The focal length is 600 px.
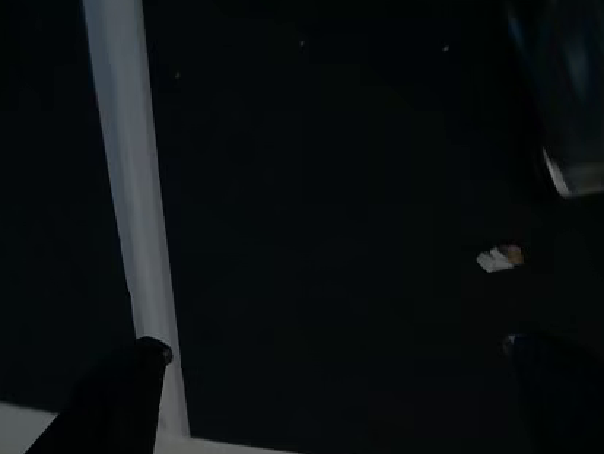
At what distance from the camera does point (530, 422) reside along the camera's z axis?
99mm

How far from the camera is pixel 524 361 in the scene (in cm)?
10.5

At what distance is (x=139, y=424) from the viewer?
84 millimetres

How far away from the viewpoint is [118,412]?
0.258 feet

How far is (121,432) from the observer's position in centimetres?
7.7

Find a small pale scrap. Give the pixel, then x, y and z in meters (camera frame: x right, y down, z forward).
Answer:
[499, 256], at (0.168, 0.025, 0.508)
